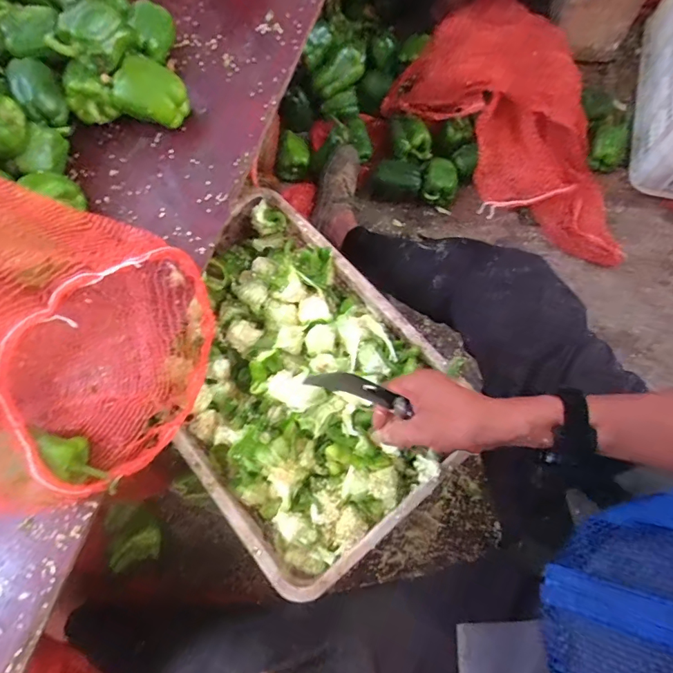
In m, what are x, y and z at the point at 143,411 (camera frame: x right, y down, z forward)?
(-0.245, 0.095, 0.557)

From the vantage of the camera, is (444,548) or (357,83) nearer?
(444,548)

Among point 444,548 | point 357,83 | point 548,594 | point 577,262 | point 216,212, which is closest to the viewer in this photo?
point 548,594

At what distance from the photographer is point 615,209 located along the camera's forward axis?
3.114 feet

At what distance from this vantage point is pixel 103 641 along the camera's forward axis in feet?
2.299

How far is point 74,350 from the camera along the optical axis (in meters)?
0.577

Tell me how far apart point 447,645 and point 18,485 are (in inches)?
19.83

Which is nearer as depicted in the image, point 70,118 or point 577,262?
point 70,118

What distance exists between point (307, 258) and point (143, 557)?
62.1 cm

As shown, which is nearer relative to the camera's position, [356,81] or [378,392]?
[378,392]

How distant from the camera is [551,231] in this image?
94.2 cm

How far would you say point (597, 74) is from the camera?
1010 mm

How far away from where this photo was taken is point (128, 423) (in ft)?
1.803

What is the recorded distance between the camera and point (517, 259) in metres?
0.595

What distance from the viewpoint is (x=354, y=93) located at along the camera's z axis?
1.062 metres

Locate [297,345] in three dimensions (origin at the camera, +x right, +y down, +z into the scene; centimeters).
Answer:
(-5.7, 1.3, 64.2)

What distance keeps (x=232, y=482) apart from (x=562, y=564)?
0.413 metres

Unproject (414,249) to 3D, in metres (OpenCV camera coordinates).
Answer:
(0.134, -0.150, 0.768)

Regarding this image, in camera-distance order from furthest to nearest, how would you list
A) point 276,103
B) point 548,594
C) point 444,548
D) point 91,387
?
point 444,548, point 276,103, point 91,387, point 548,594

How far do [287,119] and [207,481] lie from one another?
2.791 ft

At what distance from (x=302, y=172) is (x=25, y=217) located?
1.954ft

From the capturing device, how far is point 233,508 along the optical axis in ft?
1.903

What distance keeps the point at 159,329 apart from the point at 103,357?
8.2cm
